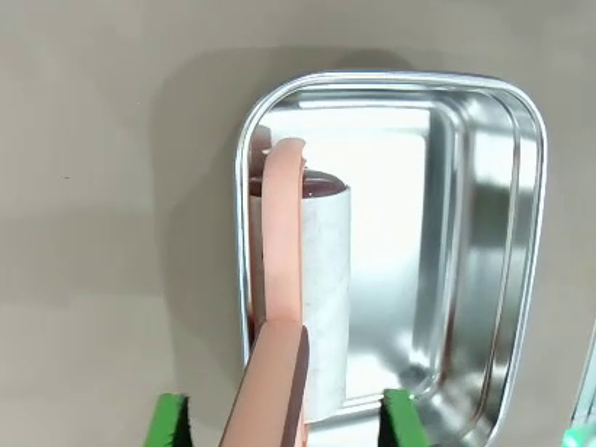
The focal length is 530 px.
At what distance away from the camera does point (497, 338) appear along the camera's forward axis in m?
0.24

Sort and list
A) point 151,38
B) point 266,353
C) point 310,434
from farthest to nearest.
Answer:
point 310,434 → point 151,38 → point 266,353

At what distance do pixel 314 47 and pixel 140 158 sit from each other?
89mm

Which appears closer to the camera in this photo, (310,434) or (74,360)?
(74,360)

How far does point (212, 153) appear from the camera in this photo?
222 millimetres

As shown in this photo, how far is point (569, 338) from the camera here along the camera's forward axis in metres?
0.31

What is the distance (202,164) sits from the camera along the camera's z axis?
0.22 m

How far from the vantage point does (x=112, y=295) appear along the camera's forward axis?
0.23 metres

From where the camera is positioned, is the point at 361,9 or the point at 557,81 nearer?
the point at 361,9

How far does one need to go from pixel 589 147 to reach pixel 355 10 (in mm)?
162

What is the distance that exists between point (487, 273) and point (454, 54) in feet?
0.35

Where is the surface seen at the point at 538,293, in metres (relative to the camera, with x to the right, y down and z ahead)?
(0.145, 0.040, 0.293)

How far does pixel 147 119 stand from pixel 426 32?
0.13 meters

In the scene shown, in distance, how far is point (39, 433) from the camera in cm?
23.2

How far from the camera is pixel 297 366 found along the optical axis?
0.16 metres

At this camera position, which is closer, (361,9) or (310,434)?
(361,9)

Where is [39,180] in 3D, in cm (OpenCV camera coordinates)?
(-10.8, -2.0, 20.4)

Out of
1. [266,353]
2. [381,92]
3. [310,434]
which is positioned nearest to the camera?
[266,353]

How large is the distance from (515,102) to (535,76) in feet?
0.26

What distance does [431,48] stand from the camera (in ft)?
0.77

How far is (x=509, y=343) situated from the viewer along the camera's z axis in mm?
227

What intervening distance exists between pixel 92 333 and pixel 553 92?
0.873ft

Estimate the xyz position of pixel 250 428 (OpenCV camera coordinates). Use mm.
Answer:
(-12, 54, 131)
